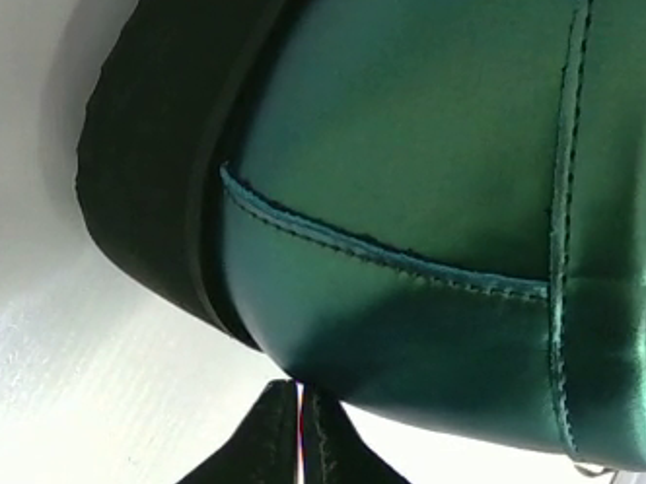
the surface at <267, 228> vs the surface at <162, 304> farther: the surface at <162, 304>
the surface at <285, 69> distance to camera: 4.6 in
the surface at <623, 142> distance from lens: 3.6 in
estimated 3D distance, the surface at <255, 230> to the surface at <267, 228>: 0.1 in
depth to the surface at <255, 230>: 4.5 in
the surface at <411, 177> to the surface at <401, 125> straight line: 0.3 in
